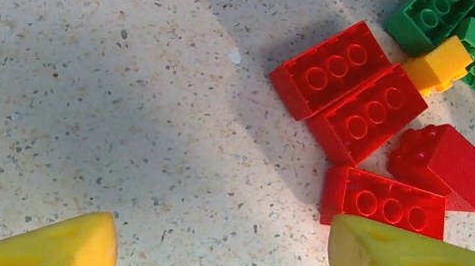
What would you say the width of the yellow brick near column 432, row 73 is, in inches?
It's about 1in across.
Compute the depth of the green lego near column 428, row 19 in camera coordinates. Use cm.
The camera is 25cm from the green lego near column 428, row 19.
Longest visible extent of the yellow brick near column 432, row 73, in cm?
About 4cm.
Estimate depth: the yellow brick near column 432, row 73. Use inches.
Looks like 9in.
